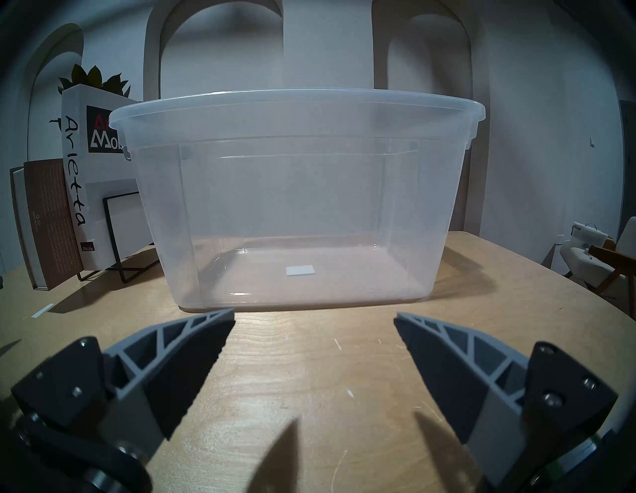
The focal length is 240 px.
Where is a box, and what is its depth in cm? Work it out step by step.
Location: (292, 206)
Opposite edges: (295, 88), (307, 308)
Apparent span = √((307 − 295)² + (308 − 88)²) = 220 px
Actual span ≈ 23.0 cm
Depth = focal length × actual span / apparent span = 240 × 23.0 / 220 = 25.1 cm
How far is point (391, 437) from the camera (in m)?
0.14
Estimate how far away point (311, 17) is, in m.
1.14
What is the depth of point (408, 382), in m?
0.18
